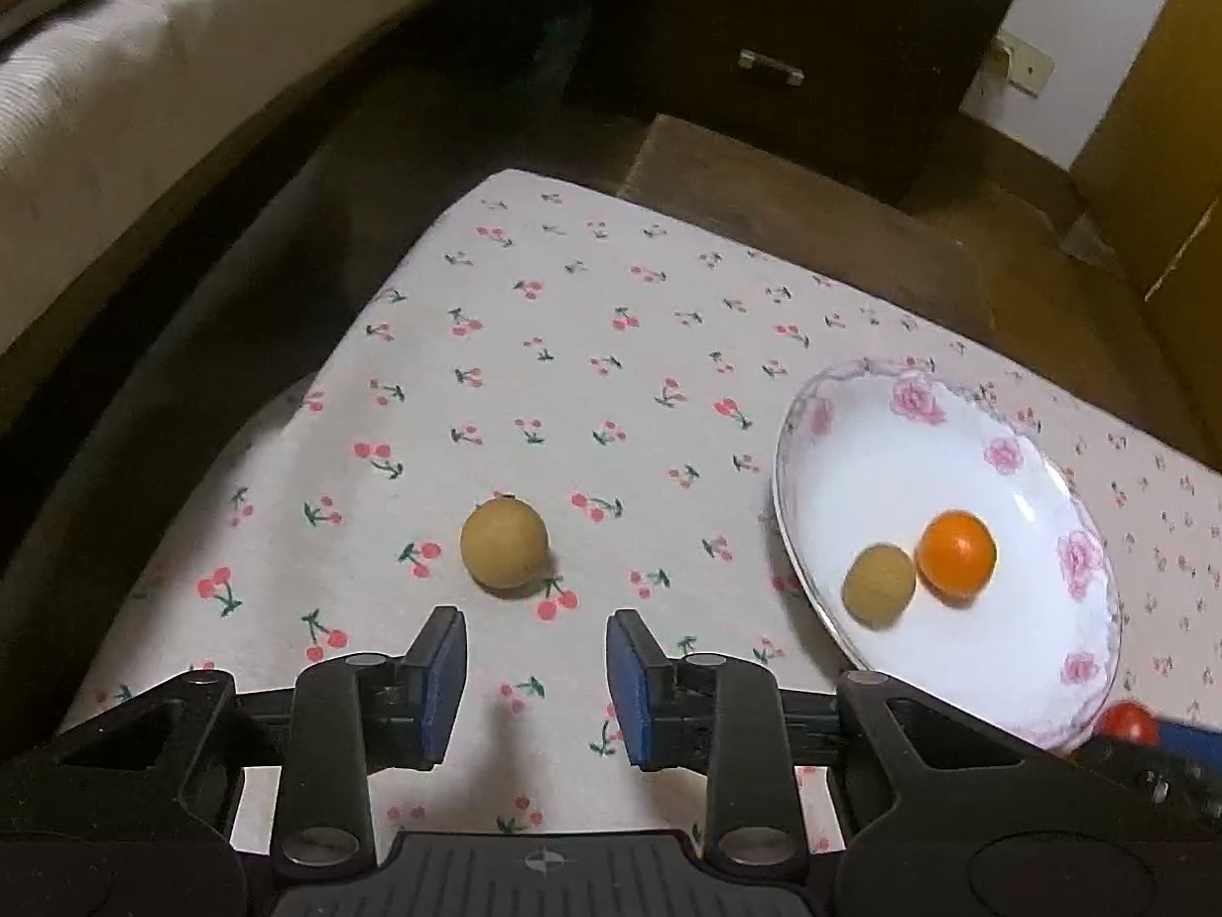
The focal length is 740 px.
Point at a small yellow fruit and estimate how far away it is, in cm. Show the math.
Position in the image: (504, 545)
Edge pixels: (484, 504), (525, 586)
Span in pixels = √((525 - 484)² + (586 - 504)²) = 92 px
Actual span ≈ 2.9 cm
Depth = focal length × actual span / span in pixels = 740 × 2.9 / 92 = 23.3 cm
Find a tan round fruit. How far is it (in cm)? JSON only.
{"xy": [879, 585], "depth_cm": 24.4}
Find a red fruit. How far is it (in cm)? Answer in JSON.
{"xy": [1127, 720], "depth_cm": 18.2}
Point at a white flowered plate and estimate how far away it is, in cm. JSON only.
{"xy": [879, 446], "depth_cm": 31.0}
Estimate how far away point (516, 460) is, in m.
0.28
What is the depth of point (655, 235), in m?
0.39
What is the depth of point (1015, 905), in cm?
4.5
